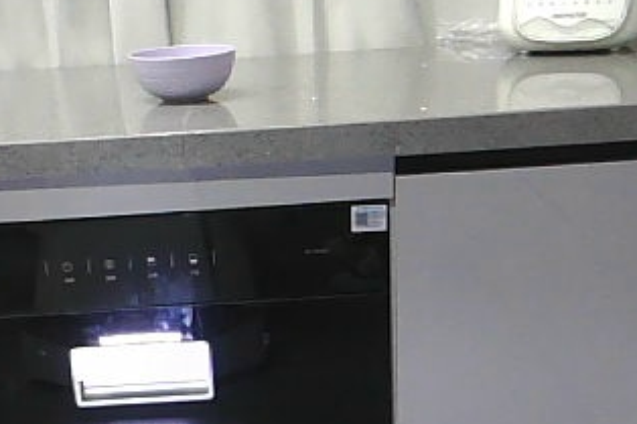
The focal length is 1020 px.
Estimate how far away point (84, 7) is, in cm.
163.9
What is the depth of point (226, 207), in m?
1.113
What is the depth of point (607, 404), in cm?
120.8
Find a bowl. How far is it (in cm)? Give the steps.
Location: (181, 74)
Endpoints: (136, 74), (228, 74)
Apparent size = 228 − 136 = 92 px
Physical size ≈ 10.8 cm
Distance from the camera = focal length × physical size ÷ apparent size = 1020 × 10.8 ÷ 92 = 119.7 cm
